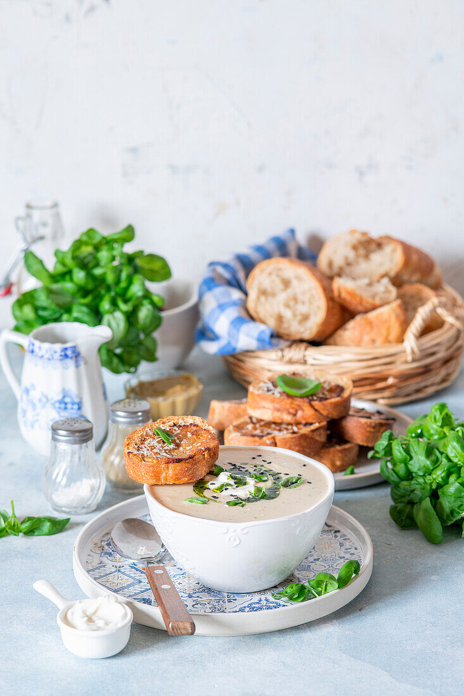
Please estimate the real-world length of the blue patterned ceramic plate at [216, 602], taking its longest visible dimension. (Unit: cm) 21.2 cm
Along the viewing direction, how far away is the plate of toasted bread at [311, 424] (cm)? 93.9 cm
Which sits further from the lens, the blue checkered napkin or the white ceramic cup at [243, 540]? the blue checkered napkin
Which sits in front relative to the camera, the spoon with wooden handle at [157, 577] or the crusty bread roll at [376, 259]? the spoon with wooden handle
Need depth of the blue patterned ceramic plate at [216, 602] from the camera. (Unit: cm) 76.8 cm
